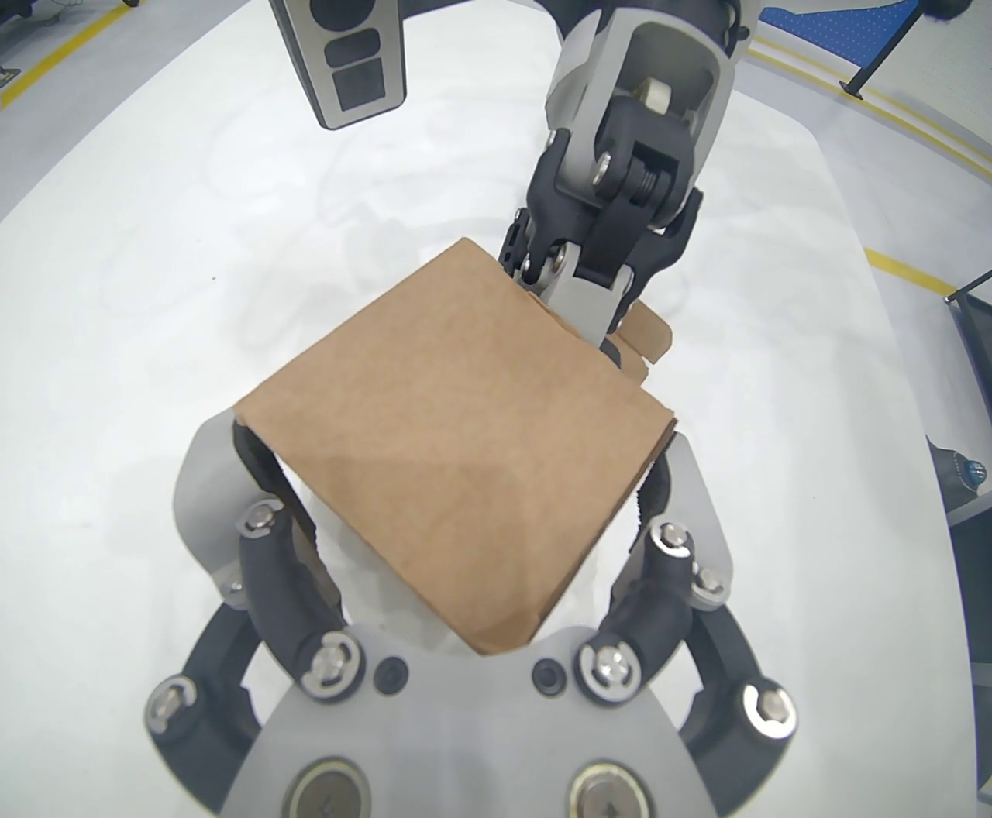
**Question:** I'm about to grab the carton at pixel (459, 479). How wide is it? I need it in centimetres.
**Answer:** My estimate is 8.2 centimetres.

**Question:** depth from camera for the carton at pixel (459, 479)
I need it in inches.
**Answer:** 3.3 inches.

